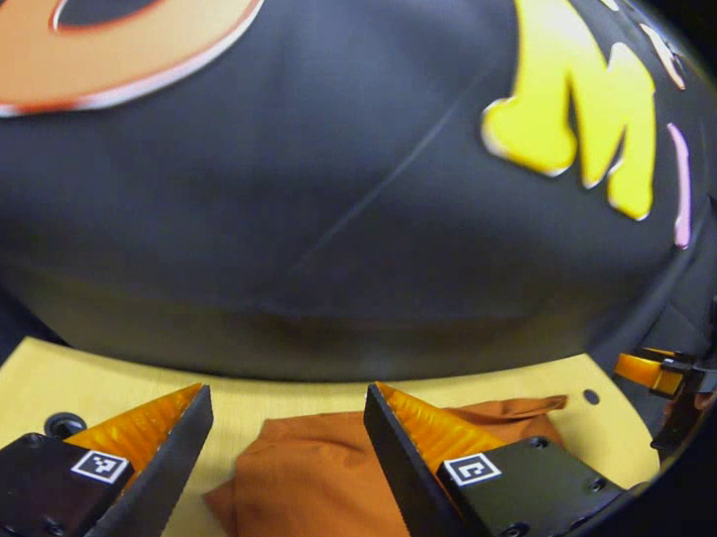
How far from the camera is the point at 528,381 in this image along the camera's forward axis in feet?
1.478

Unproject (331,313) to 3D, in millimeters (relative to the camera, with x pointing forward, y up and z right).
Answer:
(267, -44, -22)

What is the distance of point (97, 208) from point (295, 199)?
0.470ft

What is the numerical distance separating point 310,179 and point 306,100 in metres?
0.059

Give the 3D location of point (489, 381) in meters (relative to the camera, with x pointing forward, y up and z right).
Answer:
(0.432, -0.194, 0.209)

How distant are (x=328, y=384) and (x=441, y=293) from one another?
0.186 meters

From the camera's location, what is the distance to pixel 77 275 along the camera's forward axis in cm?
19.0

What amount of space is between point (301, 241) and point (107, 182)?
14.7 cm

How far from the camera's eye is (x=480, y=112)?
19.9cm

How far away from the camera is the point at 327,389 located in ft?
1.146

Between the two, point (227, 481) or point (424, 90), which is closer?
point (424, 90)

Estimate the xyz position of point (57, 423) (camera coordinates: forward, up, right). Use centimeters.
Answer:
(16.8, -18.4, -28.7)

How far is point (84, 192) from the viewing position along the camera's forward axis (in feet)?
0.500

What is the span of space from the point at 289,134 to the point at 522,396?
0.504m

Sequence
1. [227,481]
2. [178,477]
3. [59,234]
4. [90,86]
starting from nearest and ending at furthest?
[178,477], [90,86], [59,234], [227,481]

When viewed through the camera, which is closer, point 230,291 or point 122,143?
point 122,143

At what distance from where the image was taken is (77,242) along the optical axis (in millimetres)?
171

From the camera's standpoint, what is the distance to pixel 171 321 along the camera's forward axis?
24.3cm

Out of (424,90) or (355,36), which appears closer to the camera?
(355,36)

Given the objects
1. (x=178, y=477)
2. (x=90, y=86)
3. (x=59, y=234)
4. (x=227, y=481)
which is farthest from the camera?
(x=227, y=481)

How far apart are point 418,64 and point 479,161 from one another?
9.2 centimetres

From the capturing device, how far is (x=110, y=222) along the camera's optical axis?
0.171 m

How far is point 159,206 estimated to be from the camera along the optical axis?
0.580ft
